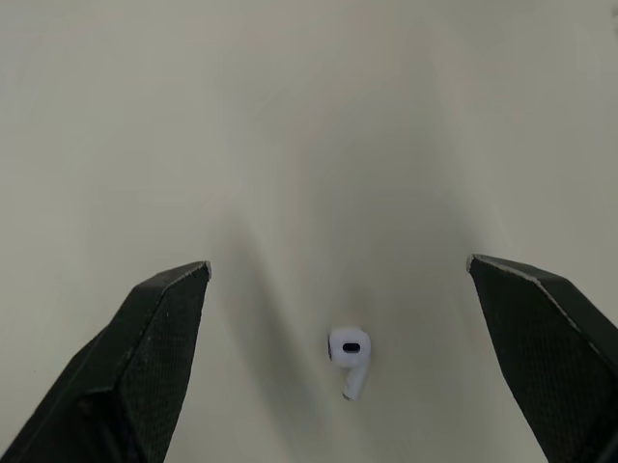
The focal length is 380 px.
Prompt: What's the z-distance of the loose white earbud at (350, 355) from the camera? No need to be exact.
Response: about 13cm

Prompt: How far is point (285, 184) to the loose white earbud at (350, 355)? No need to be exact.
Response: about 6cm

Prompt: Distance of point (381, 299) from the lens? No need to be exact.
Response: about 13cm

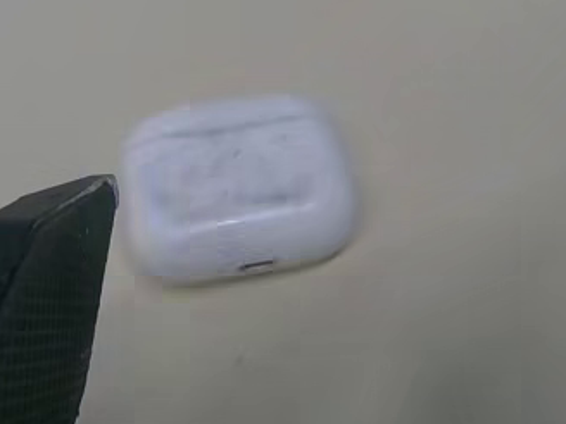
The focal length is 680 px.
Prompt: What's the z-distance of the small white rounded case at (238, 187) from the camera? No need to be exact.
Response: about 15cm

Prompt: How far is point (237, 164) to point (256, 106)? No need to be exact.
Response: about 2cm

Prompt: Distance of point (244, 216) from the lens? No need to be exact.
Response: about 14cm

